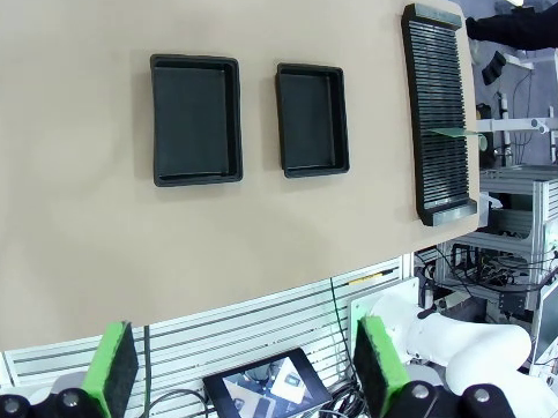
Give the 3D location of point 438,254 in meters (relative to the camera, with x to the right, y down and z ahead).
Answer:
(0.866, 0.247, 2.148)

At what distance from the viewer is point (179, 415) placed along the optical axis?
31.50 inches

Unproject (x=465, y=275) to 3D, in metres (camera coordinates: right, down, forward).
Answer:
(1.020, 0.363, 2.116)

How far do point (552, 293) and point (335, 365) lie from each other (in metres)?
1.285

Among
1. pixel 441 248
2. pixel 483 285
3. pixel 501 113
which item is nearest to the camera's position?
pixel 483 285

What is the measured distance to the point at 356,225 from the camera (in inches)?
31.71

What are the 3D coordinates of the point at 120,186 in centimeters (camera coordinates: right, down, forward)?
(-22.6, -3.2, 56.7)

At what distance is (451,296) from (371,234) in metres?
1.717

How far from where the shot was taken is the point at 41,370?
64.5cm

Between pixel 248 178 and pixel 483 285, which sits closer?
pixel 248 178

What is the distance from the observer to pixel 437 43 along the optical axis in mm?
861

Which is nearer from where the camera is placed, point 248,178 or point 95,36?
point 95,36

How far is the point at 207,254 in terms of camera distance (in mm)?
650

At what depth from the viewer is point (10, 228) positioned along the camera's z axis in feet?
1.607

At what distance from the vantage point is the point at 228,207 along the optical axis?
2.166ft

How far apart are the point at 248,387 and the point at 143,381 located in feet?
0.719

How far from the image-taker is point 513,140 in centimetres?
275.9

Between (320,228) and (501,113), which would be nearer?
(320,228)

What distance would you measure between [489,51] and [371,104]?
7.977 feet

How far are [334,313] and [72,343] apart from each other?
1.959 ft

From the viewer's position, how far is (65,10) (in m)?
0.492

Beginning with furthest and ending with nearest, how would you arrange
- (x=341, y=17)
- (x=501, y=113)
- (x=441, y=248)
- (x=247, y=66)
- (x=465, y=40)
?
(x=501, y=113)
(x=441, y=248)
(x=465, y=40)
(x=341, y=17)
(x=247, y=66)

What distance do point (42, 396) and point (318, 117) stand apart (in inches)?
28.52
